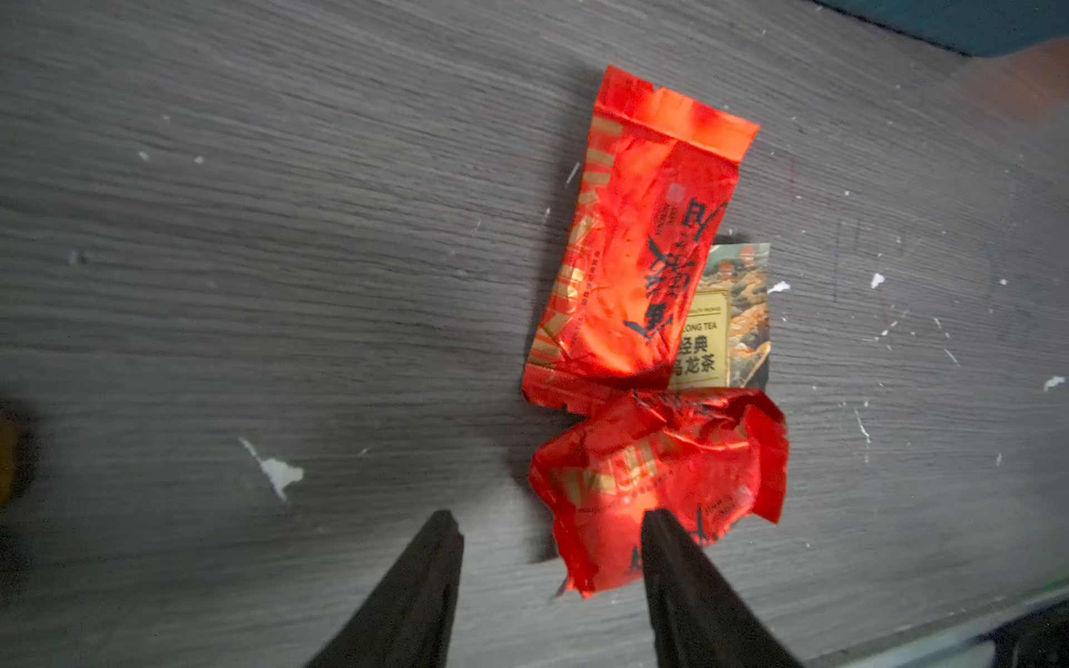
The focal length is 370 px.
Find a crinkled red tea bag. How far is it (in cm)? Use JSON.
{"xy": [666, 147], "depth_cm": 12.0}
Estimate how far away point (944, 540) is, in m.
0.236
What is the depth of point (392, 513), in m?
0.118
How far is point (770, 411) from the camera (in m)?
0.126
